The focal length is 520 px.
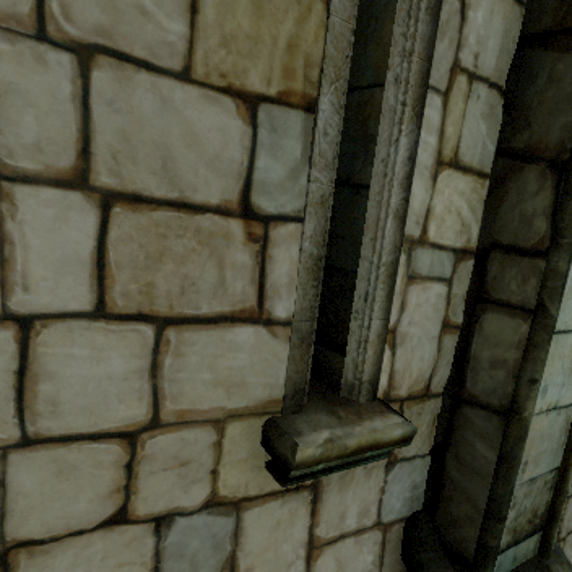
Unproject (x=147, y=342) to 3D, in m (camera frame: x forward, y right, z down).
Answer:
(1.22, -0.31, 0.14)

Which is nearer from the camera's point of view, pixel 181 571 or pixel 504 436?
pixel 181 571

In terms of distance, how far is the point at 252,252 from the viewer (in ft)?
4.41

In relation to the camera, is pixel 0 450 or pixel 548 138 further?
pixel 548 138

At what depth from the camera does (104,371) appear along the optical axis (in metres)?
1.18

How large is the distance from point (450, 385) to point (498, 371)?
22 cm

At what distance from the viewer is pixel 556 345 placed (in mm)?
1797

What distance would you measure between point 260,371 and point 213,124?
24.2 inches

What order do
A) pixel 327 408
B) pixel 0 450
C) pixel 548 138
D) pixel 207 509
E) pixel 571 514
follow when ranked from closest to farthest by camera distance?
pixel 0 450 → pixel 207 509 → pixel 327 408 → pixel 548 138 → pixel 571 514

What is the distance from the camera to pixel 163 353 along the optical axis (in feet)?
4.09

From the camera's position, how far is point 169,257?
4.00 feet

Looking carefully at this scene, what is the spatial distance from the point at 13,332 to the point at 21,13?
0.55 meters

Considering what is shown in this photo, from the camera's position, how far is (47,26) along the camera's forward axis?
103 centimetres

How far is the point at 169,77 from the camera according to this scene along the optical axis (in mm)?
1163

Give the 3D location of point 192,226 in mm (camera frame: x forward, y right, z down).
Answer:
(1240, -202, -123)

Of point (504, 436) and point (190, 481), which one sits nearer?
point (190, 481)

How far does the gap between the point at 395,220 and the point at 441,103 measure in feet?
1.27

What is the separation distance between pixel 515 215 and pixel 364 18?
77 cm

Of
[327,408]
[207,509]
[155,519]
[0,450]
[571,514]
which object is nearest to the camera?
[0,450]

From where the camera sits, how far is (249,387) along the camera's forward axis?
4.58 ft

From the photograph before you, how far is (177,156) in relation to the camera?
1.20 meters

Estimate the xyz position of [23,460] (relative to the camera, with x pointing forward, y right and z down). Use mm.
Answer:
(1109, -536, 369)

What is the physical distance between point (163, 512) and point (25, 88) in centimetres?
97
